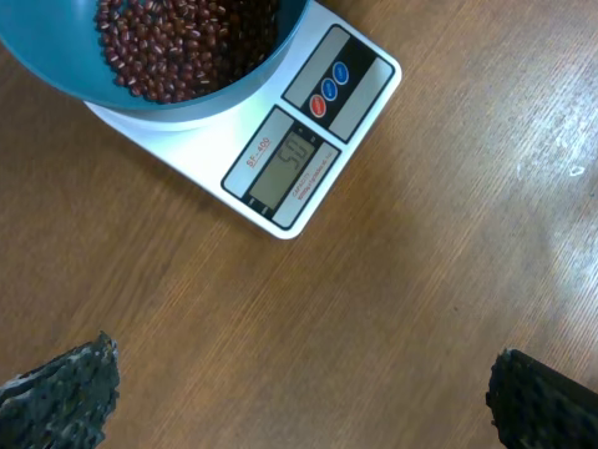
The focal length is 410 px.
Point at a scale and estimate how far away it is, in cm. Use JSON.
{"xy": [264, 154], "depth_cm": 27.4}
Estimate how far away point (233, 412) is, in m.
0.28
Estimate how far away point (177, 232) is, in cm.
28.6
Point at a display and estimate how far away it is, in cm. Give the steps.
Pixel: (294, 151)
Edge pixels: (261, 201), (303, 139)
Size in pixels = √((303 - 261)² + (201 - 139)²) = 75 px
True size ≈ 5.1 cm
Depth = focal length × true size / size in pixels = 410 × 5.1 / 75 = 27.9 cm
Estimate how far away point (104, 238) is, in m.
0.28
